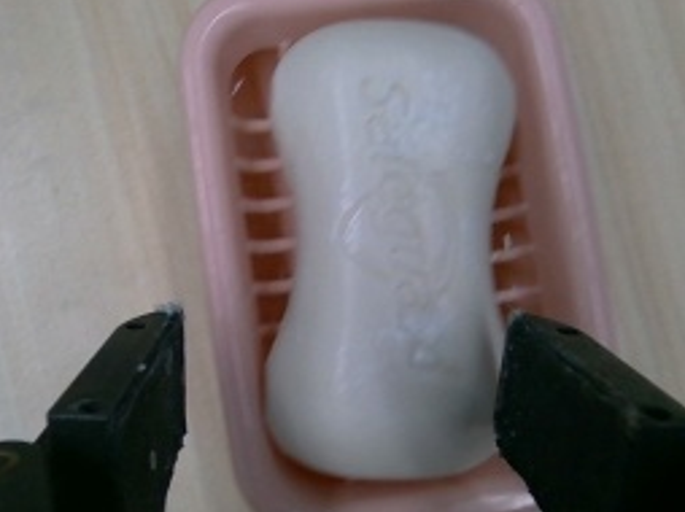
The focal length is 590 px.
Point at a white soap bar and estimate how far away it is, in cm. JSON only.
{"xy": [392, 101], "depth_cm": 10.9}
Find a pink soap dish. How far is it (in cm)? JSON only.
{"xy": [319, 507], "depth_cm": 12.2}
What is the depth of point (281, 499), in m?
0.121
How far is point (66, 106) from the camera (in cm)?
15.6
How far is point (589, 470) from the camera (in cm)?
7.3
